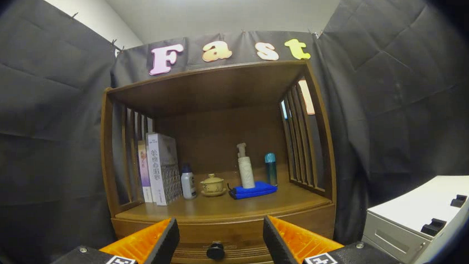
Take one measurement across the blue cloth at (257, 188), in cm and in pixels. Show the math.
Actual size ≈ 14.1 cm
Edges: (230, 194), (275, 185)
Apparent size = sqrt((275 - 230)^2 + (194 - 185)^2) = 46 px
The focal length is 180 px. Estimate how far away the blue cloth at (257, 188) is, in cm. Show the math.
Depth = focal length * actual size / apparent size = 180 * 14.1 / 46 = 55.2 cm
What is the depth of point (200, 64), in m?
1.286
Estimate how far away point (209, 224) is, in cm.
34.8
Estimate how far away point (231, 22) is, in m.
2.001
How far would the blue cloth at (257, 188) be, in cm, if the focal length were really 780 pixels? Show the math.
Depth = focal length * actual size / apparent size = 780 * 14.1 / 46 = 239.1 cm
